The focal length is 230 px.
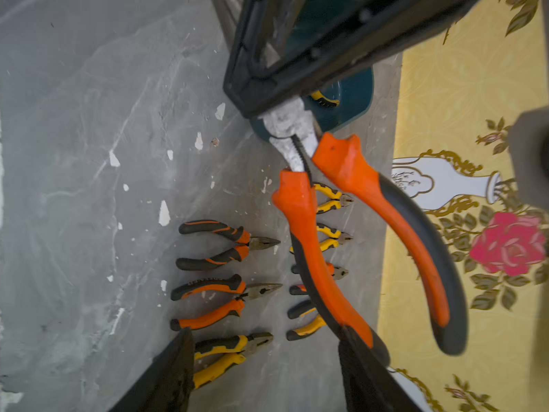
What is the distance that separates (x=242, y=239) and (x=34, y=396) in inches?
9.54

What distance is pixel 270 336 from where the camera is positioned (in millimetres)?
372

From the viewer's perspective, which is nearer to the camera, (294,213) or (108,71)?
(294,213)

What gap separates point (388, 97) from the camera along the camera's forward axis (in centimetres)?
58.1

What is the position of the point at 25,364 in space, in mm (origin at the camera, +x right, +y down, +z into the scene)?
(-220, 130, 192)

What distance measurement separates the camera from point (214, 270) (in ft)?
1.00

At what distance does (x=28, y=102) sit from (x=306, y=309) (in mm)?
435

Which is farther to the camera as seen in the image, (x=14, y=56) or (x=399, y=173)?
(x=399, y=173)

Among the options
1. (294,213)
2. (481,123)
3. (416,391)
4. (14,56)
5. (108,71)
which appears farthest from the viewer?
(416,391)

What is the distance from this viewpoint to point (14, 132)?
178mm

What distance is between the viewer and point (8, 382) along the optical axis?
185 mm

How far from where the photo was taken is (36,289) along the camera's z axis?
0.632 feet

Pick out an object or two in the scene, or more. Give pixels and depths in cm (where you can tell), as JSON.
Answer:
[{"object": "orange-and-black pliers", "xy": [303, 218], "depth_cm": 11.5}, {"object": "storage box", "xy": [354, 96]}]

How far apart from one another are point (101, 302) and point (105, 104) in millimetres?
185

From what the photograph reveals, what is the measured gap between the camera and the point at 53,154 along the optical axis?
0.639 feet

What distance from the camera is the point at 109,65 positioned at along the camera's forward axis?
218mm

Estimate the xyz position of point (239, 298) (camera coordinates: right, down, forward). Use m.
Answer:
(-0.050, 0.122, 0.324)

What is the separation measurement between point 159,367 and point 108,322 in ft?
0.72
